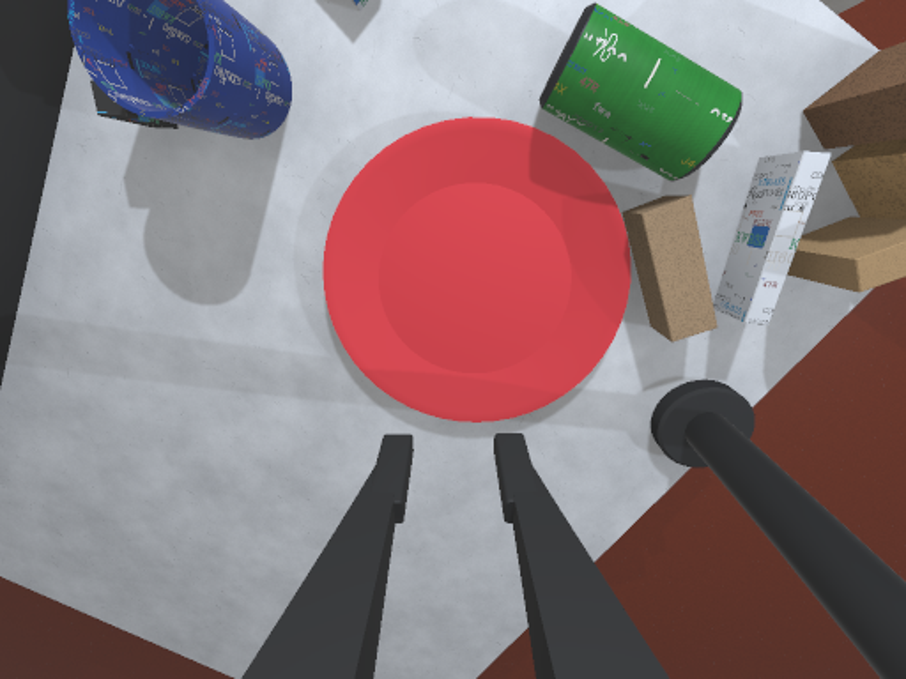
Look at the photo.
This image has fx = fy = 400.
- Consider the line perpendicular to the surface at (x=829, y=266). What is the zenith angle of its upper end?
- 90°
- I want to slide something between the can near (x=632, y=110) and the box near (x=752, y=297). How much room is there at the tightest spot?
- 0.058 m
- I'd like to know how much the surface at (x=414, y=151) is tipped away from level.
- 19°
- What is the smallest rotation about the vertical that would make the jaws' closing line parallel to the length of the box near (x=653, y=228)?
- 69°
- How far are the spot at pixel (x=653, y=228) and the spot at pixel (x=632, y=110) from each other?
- 0.085 m
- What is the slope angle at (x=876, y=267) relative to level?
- 0°
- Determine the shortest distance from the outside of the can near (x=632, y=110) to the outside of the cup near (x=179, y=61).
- 0.196 m
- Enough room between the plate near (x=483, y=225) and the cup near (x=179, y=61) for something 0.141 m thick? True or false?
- false
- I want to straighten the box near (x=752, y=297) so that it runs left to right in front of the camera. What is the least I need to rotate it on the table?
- 85°
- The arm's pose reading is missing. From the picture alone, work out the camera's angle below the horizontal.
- 70°
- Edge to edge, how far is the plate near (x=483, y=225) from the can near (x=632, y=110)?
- 0.012 m
